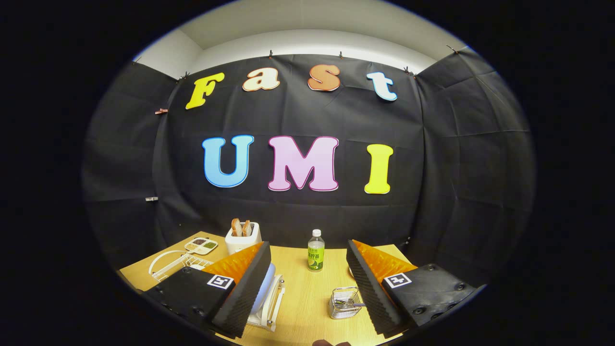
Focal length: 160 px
### I need to know which of the green-labelled bottle near column 315, row 251 and the divided dish near column 201, row 245 is farther from the camera.
The divided dish.

### Camera-wise, the white toaster near column 241, row 239 or the point at column 385, row 113, which is closer?
The white toaster near column 241, row 239.

### distance from camera to the point at column 364, row 117?
76.1 centimeters.

### is the point at column 282, row 251 behind the point at column 265, row 232 depth-wise
(yes/no)
No.

### In this picture, how far from the camera is the point at column 311, row 183?
75.8 centimeters.

### What distance separates the point at column 385, row 113 from the divided dish near column 201, row 245?
127.8 centimeters.

### Distance from camera to the point at column 217, row 162: does it exceed 110 centimeters? (yes/no)
No.

